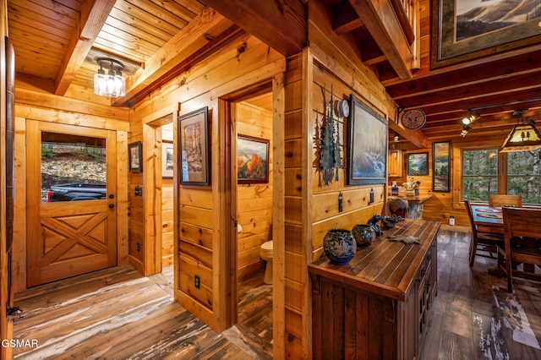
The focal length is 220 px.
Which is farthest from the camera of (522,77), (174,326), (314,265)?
(522,77)

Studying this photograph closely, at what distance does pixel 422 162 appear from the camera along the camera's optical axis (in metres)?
6.31

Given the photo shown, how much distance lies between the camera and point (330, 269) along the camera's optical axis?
135 cm

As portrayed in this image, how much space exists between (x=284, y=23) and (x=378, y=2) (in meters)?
0.62

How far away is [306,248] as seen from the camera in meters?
1.40

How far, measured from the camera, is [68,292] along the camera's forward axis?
2590 mm

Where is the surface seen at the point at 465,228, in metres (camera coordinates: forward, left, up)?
(5.62, -4.90, -1.22)

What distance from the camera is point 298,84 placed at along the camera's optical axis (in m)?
1.44

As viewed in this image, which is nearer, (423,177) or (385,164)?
(385,164)

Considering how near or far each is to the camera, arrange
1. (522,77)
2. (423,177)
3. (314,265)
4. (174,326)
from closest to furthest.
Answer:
(314,265) → (174,326) → (522,77) → (423,177)

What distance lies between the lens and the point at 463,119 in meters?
3.52

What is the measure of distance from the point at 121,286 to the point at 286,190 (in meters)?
2.60

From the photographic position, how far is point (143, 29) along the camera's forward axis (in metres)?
1.92

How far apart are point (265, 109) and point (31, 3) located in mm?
2291

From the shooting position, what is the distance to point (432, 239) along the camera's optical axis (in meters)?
1.96

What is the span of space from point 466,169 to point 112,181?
25.9ft

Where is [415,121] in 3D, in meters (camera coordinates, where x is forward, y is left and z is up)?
(3.20, -2.07, 0.84)

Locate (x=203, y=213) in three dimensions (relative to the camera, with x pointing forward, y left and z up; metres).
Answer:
(2.10, 0.63, -0.31)

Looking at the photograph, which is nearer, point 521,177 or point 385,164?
point 385,164

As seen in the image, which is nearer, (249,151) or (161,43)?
(161,43)

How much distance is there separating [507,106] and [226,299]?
485cm

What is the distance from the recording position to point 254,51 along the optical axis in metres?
1.67

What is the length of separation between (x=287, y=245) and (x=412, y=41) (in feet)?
7.27
